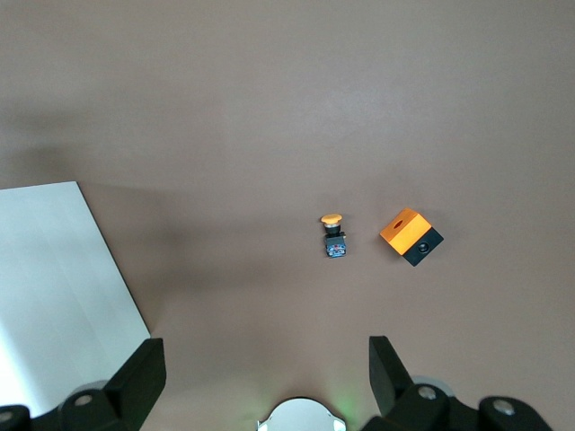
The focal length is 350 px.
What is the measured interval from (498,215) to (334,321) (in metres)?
0.373

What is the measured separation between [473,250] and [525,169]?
0.174 meters

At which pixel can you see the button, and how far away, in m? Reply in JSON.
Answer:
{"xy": [333, 235], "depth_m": 0.654}

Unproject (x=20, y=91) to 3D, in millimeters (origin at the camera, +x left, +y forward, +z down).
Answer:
(502, 642, -235)

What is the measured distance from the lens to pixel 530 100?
23.88 inches

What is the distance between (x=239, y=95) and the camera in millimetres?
628

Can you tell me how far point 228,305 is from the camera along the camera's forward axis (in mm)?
705

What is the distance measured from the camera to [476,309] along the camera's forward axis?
2.244 ft

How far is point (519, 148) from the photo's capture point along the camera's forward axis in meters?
0.623

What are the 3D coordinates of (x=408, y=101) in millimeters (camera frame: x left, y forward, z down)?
(-211, 617, -207)

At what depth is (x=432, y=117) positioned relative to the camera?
0.620 metres

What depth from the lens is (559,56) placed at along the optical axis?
592mm

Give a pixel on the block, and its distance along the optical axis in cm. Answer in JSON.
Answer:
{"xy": [411, 236], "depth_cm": 58.8}

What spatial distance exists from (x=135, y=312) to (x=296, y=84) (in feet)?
1.782

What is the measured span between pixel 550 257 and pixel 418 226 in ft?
0.976

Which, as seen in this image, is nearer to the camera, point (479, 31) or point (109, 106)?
point (479, 31)

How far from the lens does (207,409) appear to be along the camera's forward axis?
2.467 ft

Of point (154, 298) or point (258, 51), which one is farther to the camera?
point (154, 298)

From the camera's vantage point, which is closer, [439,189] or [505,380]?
[439,189]
